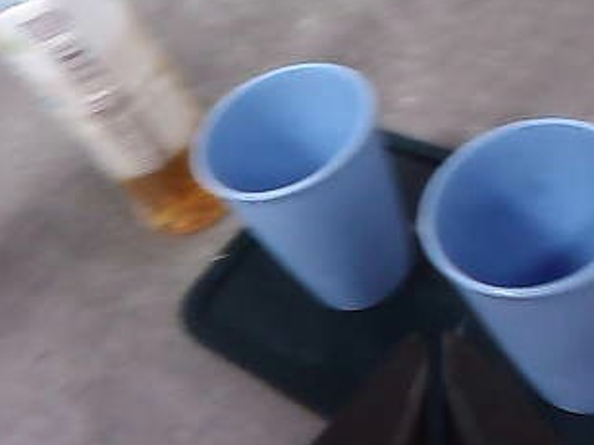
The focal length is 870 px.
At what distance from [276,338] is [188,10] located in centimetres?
34.6

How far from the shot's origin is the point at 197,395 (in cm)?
45.5

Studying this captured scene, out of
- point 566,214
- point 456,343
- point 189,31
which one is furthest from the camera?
point 189,31

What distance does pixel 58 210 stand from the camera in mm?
599

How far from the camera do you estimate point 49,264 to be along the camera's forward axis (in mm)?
567

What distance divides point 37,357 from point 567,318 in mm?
326

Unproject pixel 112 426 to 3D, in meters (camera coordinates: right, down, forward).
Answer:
(-0.090, 0.101, 0.465)

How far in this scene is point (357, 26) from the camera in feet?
1.976

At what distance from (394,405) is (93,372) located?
415 mm

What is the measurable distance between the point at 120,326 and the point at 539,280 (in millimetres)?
242

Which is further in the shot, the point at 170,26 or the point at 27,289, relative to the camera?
the point at 170,26

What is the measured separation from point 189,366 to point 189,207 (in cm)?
9.4

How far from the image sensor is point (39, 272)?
22.23 inches

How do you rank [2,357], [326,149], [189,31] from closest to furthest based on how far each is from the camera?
[326,149], [2,357], [189,31]

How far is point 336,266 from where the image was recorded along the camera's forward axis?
0.410 m

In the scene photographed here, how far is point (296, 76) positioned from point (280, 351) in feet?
0.453

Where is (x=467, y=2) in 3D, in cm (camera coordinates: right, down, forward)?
(11.4, -14.9, 57.0)

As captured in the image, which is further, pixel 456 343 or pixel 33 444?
pixel 33 444

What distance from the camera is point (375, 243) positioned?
0.410 m

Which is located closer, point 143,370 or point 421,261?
point 421,261

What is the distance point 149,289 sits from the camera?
51.7 centimetres

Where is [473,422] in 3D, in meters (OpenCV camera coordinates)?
(0.019, 0.022, 0.094)

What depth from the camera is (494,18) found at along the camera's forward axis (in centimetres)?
54.9
